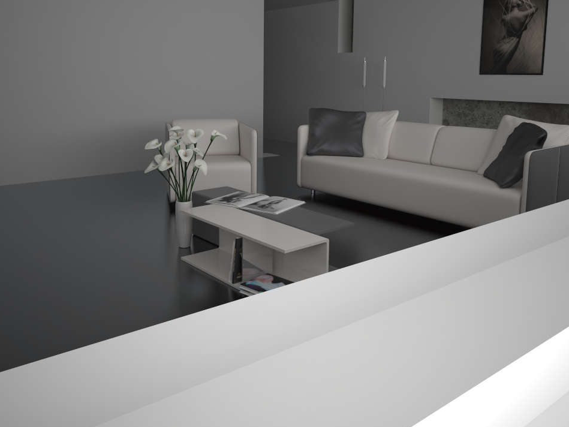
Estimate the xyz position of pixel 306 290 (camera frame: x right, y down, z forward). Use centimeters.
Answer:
(3, 9, 66)

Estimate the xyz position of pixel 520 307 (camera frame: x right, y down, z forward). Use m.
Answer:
(0.21, 0.08, 0.47)

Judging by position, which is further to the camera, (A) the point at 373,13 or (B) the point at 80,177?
(A) the point at 373,13

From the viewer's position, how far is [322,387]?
36 cm

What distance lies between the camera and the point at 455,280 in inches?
27.2

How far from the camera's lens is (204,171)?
10.8 feet

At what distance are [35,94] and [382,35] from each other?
4475mm

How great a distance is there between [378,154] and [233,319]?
14.6 feet

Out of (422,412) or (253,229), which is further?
(253,229)

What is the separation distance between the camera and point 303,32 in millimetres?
8305

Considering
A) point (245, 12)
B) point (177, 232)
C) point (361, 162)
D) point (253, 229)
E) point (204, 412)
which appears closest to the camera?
point (204, 412)

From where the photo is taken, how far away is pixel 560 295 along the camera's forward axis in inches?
19.7

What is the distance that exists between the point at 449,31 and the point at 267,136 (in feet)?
13.3

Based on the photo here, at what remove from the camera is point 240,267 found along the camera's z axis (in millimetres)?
2894

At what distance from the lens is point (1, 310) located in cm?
261

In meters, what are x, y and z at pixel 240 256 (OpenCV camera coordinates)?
(-0.24, 0.23, 2.87)

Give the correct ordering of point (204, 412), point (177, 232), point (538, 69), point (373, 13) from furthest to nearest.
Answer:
1. point (373, 13)
2. point (538, 69)
3. point (177, 232)
4. point (204, 412)

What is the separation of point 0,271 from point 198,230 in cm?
123

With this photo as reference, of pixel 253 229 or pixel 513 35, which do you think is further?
pixel 513 35

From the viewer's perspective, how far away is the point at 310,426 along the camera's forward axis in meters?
0.32

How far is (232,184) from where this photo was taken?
15.0 ft

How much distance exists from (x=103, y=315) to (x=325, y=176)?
2690 millimetres

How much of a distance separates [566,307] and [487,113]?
6.47m
